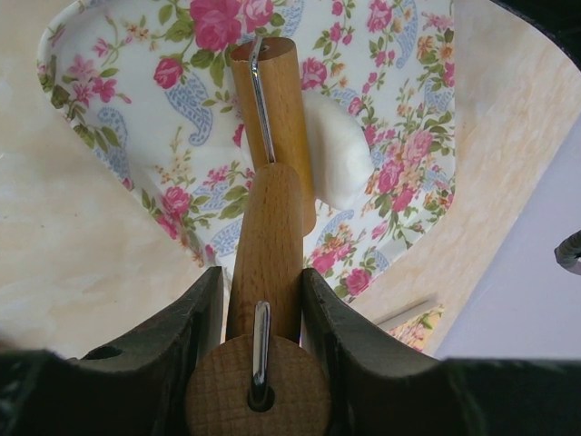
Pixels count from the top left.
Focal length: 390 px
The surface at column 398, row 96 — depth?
27.4cm
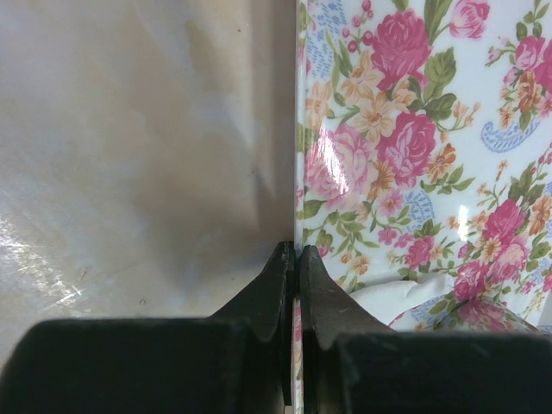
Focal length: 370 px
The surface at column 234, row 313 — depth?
8.1cm
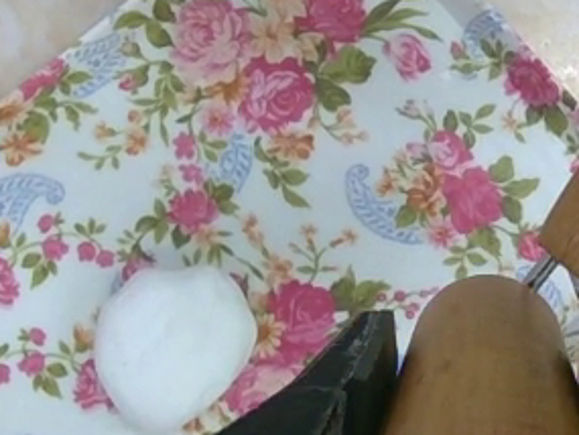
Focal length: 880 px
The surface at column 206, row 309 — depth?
32.3cm
